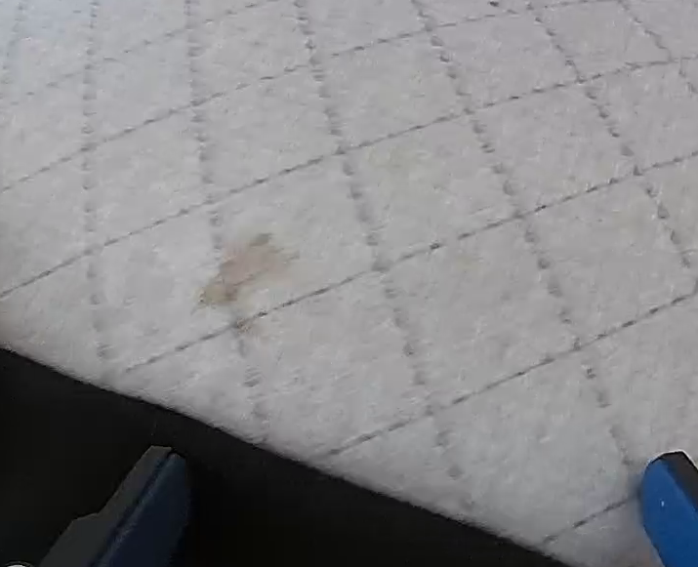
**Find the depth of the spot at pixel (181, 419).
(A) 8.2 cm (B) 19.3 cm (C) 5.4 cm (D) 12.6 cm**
D

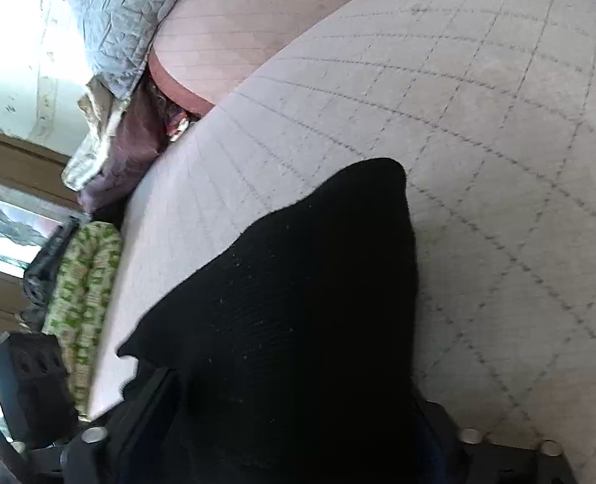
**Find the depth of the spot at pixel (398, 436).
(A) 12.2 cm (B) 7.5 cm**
B

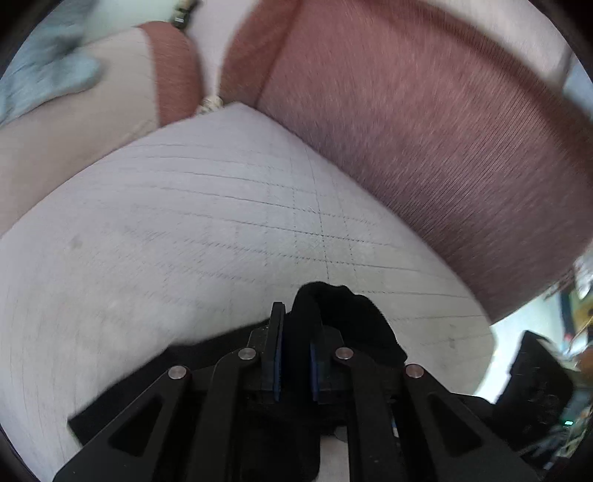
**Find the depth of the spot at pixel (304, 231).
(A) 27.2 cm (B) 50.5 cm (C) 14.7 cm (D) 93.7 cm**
A

